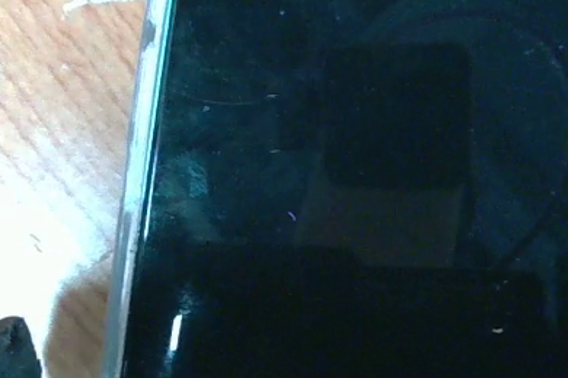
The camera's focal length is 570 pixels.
Is 20 millimetres more than the distance from the fingertips to the phone at (402, 38)?
no
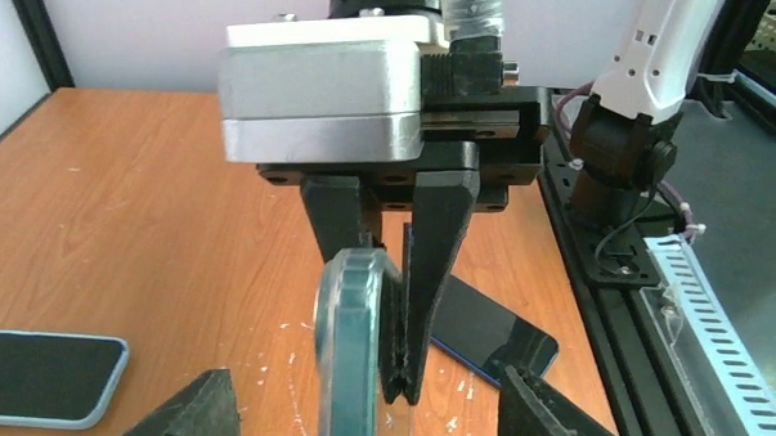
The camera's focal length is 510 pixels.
Is 300 millimetres more than the distance from the fingertips to the phone at (43, 380)?
no
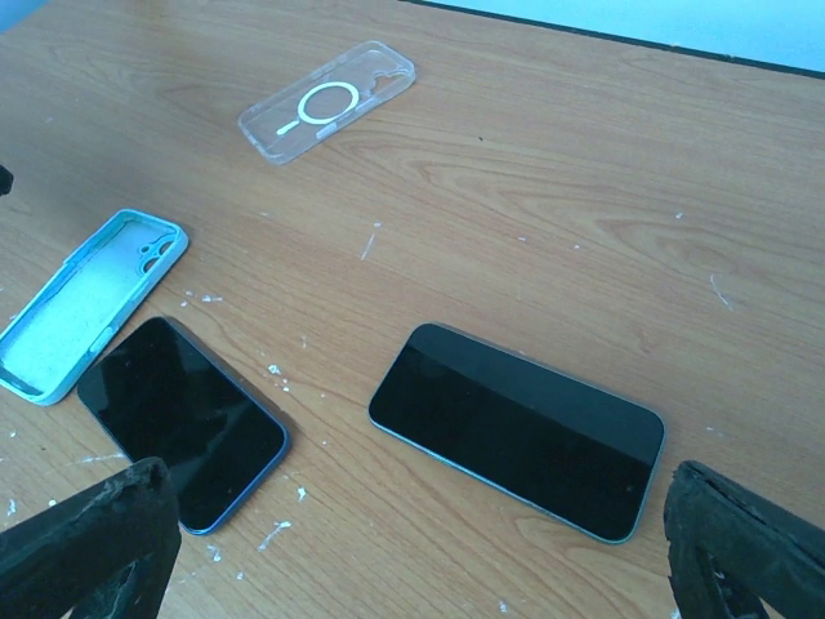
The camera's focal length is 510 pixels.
Is 400 millimetres more than the distance from the fingertips to the phone at (574, 450)?
yes
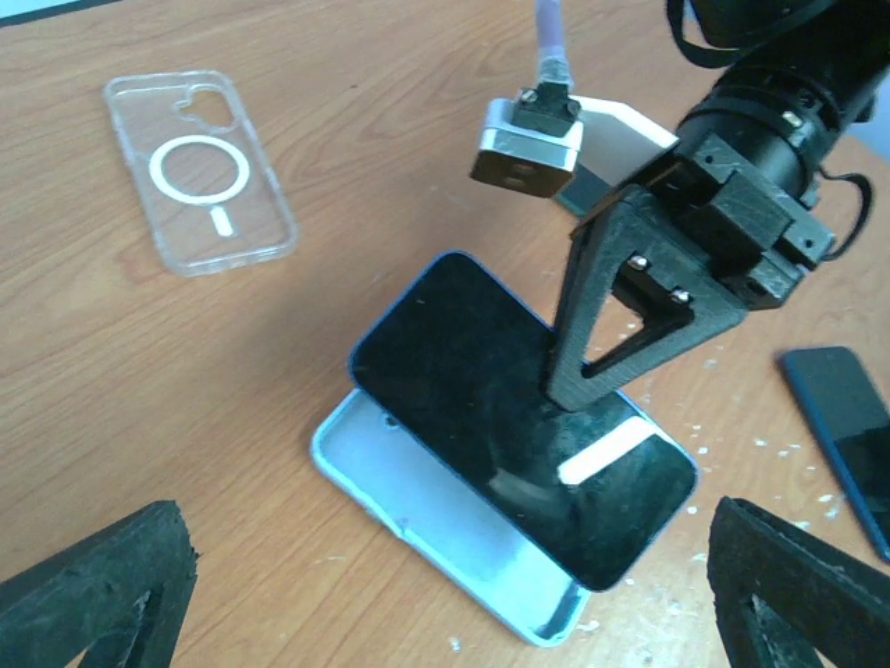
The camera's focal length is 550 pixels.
Is 270 millimetres more than the distance from the fingertips to the phone at (591, 480)?
yes
